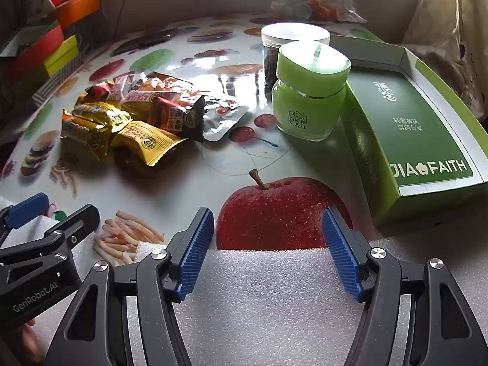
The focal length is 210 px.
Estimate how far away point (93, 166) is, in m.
0.151
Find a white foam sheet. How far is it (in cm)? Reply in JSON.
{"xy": [256, 310], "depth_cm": 8.4}
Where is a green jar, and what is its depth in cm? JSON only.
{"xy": [308, 93], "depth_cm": 13.1}
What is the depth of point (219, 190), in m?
0.138
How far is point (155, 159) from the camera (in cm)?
13.4
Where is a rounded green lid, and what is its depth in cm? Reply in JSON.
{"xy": [312, 68], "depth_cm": 12.1}
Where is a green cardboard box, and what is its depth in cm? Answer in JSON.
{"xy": [423, 154], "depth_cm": 15.0}
